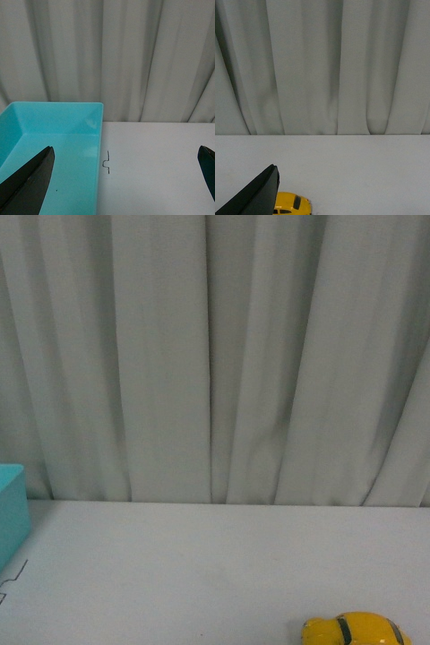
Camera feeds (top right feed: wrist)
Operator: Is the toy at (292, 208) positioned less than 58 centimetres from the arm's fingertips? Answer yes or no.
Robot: Yes
